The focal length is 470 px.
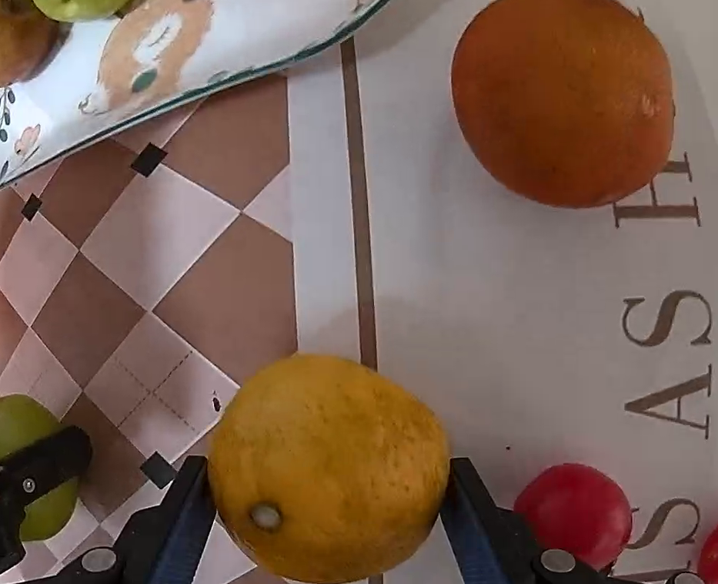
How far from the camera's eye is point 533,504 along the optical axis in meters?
0.103

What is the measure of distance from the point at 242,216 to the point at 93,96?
0.101 meters

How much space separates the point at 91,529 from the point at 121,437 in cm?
5.4

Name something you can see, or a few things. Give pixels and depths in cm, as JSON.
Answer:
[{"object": "dimpled yellow lemon", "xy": [327, 467], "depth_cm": 8.3}, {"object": "darker matte orange", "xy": [562, 95], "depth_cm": 8.1}]

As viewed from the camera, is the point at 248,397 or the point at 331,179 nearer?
the point at 248,397

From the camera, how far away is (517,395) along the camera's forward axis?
0.405 ft

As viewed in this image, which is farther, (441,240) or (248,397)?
(441,240)

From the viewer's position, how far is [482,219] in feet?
0.427

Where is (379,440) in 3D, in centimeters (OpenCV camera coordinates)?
(0.4, 2.8, 8.8)

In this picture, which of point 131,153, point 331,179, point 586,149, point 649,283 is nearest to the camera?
point 586,149

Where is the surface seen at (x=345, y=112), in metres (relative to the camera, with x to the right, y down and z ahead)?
(-0.004, -0.057, 0.145)

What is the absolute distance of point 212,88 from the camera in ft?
0.418

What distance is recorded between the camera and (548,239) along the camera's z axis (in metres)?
0.124

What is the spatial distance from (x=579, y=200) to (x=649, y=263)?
0.039m

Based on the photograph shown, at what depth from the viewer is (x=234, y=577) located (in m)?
0.145

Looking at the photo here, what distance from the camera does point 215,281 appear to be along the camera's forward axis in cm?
15.4

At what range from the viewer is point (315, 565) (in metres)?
0.084

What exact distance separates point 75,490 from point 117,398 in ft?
0.148
